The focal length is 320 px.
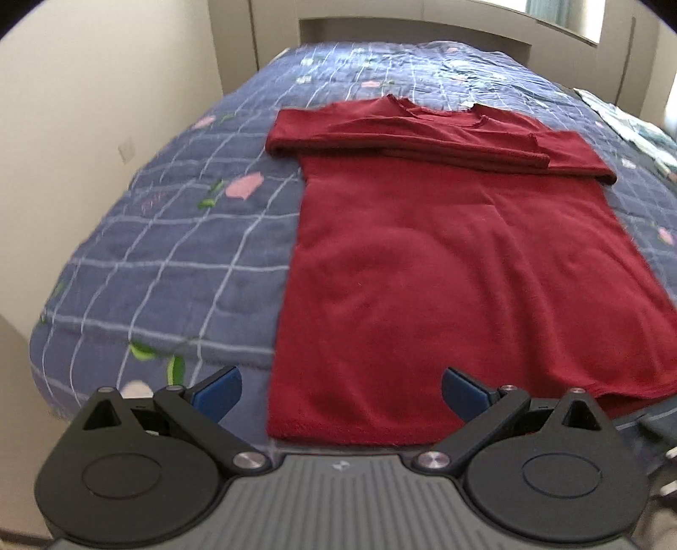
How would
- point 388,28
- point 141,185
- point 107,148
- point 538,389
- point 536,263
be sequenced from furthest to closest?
1. point 388,28
2. point 107,148
3. point 141,185
4. point 536,263
5. point 538,389

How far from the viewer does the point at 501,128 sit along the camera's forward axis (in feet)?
1.36

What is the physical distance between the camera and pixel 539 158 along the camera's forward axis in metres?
0.31

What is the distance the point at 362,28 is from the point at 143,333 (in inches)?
81.36

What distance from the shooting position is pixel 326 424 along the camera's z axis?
0.546ft

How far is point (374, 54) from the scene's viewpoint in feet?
2.75

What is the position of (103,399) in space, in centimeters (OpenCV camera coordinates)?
(-7.2, 3.2, 7.1)

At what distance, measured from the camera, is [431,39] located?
138.2cm

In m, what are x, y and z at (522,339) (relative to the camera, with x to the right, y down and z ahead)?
(0.118, 0.030, 0.180)

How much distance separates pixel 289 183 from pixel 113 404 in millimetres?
292

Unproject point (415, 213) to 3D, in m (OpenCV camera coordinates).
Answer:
(0.069, -0.073, 0.280)

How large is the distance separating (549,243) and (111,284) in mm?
412

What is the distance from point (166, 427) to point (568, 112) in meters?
0.94

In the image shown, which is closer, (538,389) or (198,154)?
(538,389)

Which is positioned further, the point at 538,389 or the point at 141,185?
the point at 141,185

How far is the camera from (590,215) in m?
0.27

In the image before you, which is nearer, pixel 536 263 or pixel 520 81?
pixel 536 263

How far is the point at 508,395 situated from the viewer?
84 mm

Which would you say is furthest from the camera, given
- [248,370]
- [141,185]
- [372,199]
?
[141,185]

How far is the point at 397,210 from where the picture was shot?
0.28m

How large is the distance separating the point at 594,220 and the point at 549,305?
17.4 cm

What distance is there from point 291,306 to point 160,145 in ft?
4.87

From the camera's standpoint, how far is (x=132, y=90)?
0.91m
